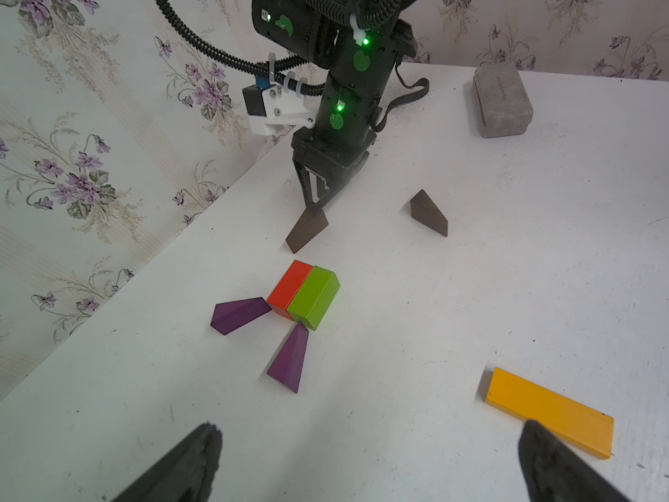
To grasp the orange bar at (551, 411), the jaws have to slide right.
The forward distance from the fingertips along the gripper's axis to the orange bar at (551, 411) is 11 cm.
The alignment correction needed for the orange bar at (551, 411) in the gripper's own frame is 15 cm right and 12 cm down.
